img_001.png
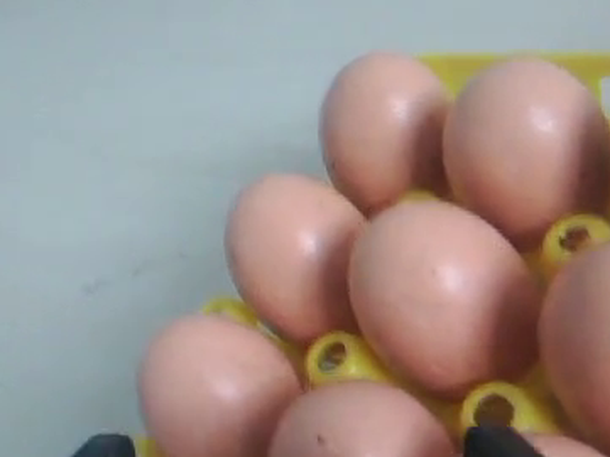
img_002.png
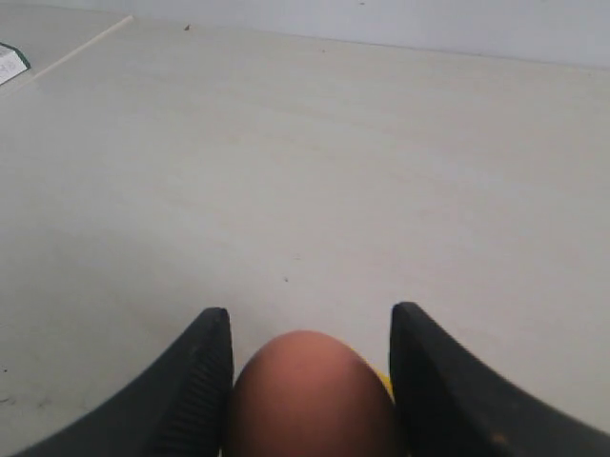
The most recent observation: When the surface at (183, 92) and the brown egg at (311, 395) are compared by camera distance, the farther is the surface at (183, 92).
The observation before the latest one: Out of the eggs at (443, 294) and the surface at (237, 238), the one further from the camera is the surface at (237, 238).
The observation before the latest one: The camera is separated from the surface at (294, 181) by 23.0 centimeters.
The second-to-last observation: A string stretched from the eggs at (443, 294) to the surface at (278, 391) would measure 5.2 centimeters.
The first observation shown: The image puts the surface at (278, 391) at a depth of 21.2 centimeters.
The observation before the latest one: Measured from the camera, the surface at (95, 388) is 33.4 centimeters away.
